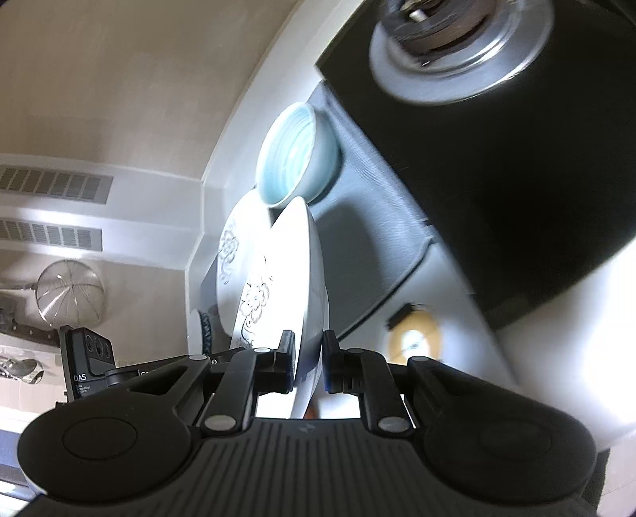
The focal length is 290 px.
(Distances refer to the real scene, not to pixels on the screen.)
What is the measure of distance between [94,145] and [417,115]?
1.894 feet

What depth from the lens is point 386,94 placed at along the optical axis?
0.231 meters

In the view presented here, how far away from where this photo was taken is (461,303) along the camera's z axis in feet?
0.543

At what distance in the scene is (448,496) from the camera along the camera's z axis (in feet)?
0.110

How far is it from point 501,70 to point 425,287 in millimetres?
164

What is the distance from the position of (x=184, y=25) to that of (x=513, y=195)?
18.93 inches

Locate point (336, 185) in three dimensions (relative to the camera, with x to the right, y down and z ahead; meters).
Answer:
(0.027, -0.079, 0.285)

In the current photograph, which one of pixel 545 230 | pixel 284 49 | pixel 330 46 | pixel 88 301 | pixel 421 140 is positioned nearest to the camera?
pixel 545 230

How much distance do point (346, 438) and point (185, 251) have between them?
0.604m

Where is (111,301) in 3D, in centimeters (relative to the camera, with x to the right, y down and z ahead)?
(-40.7, 7.4, 50.9)

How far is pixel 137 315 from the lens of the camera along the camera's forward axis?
53.3 cm

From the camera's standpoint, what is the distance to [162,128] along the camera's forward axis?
1.537 feet

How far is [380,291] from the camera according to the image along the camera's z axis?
22.5 cm

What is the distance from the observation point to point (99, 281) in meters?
0.507

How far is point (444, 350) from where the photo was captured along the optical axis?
0.170 meters

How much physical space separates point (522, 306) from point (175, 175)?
2.098 ft

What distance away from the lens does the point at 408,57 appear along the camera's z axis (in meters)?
0.200

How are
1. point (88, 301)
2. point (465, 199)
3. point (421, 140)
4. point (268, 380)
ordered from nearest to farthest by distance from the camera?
point (268, 380) → point (465, 199) → point (421, 140) → point (88, 301)

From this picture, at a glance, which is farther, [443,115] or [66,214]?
[66,214]

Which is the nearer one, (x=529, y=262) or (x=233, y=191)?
(x=529, y=262)

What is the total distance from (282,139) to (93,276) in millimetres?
470

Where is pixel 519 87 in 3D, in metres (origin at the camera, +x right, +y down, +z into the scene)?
(0.136, -0.114, 0.127)

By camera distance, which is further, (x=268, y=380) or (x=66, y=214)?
(x=66, y=214)
